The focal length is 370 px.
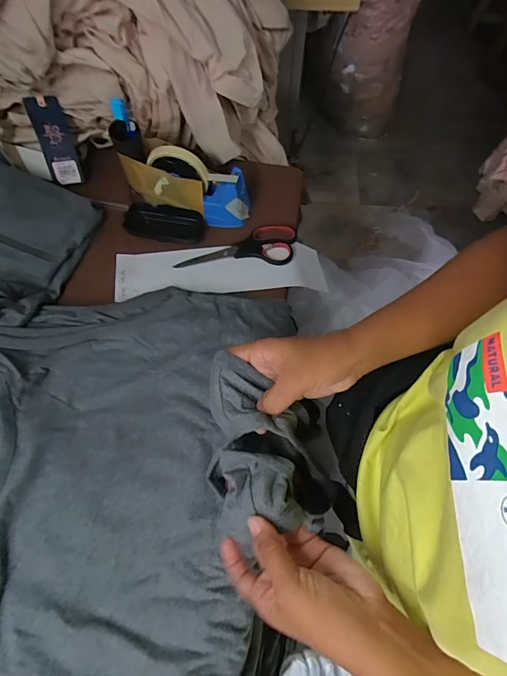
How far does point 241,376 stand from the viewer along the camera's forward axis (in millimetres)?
330

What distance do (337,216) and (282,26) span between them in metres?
0.999

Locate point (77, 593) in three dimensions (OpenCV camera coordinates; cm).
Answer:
(-17.7, 25.7, 37.4)

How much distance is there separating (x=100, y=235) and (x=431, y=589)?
1.873ft

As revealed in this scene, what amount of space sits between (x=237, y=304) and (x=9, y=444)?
313mm

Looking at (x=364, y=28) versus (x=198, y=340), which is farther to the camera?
(x=364, y=28)

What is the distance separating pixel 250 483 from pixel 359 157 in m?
1.739

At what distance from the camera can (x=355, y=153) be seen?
169.4 cm

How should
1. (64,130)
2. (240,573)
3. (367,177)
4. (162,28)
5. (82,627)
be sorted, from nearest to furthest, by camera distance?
1. (240,573)
2. (82,627)
3. (162,28)
4. (64,130)
5. (367,177)

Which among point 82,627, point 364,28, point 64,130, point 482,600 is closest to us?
point 482,600

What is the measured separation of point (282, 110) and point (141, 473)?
5.324ft

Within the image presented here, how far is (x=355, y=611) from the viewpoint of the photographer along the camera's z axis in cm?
24.7

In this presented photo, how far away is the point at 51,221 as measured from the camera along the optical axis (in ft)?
1.777

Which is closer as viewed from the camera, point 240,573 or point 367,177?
point 240,573

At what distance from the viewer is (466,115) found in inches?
66.16

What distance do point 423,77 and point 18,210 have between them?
5.718 ft

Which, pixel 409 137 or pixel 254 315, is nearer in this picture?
pixel 254 315

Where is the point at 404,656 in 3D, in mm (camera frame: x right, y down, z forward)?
(95, 202, 236)

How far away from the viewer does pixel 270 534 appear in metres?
0.284

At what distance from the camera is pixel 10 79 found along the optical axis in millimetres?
469

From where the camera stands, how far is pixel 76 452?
0.427 m

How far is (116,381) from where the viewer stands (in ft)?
1.539

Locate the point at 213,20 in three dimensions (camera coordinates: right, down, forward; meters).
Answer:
(-0.052, -0.413, 0.485)
